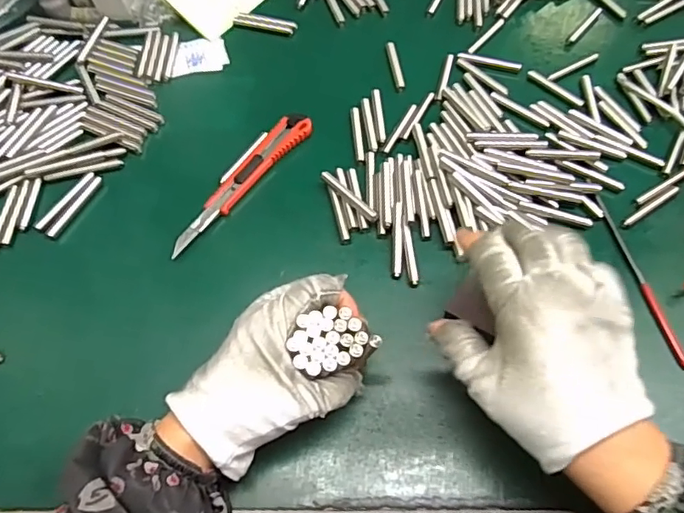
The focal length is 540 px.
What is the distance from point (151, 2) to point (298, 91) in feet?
0.620

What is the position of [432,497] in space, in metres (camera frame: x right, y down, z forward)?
(0.055, 0.144, 0.318)

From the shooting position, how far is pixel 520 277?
272mm

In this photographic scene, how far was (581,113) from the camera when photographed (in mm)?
446

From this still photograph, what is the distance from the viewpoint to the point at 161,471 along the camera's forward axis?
0.288 meters

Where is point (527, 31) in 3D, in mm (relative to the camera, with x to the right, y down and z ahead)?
(183, -219, 511)

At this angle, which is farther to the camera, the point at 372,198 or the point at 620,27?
the point at 620,27

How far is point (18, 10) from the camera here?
1.825 ft

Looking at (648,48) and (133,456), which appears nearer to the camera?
(133,456)

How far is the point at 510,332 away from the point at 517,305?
1.4 centimetres

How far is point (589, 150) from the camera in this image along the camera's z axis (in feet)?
1.383

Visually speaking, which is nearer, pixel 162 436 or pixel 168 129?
pixel 162 436

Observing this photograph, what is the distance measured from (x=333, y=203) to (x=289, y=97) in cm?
12.4

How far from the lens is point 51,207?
0.450 m

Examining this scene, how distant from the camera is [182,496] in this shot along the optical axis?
0.288 m

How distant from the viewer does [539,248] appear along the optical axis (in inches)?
11.13

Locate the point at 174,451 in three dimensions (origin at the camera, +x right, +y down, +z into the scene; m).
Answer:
(-0.085, 0.101, 0.293)

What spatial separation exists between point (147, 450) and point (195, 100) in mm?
314

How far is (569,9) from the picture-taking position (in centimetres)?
52.7

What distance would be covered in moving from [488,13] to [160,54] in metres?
0.316

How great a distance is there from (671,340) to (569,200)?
0.417 ft

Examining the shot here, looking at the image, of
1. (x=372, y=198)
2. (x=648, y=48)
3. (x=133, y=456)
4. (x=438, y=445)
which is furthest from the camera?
(x=648, y=48)

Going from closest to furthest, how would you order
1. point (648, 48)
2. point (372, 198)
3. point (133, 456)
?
point (133, 456) → point (372, 198) → point (648, 48)
